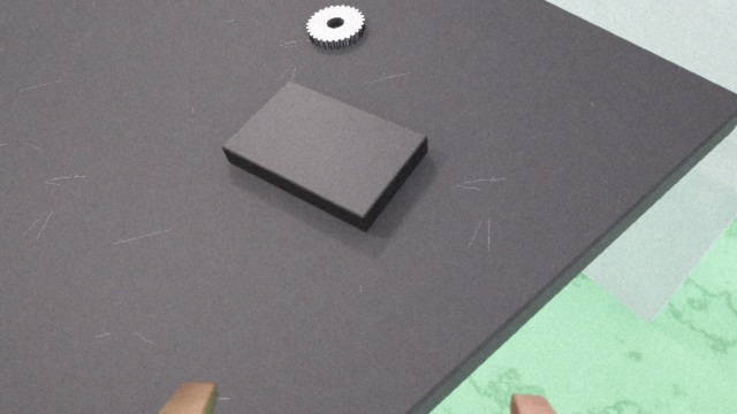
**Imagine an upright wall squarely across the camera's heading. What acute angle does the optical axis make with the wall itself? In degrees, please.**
36

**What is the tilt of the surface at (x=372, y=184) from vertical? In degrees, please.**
90

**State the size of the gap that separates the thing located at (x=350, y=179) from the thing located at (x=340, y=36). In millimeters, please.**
54

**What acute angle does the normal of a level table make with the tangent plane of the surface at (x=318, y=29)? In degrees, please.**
89

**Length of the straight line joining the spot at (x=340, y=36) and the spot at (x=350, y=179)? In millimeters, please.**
146

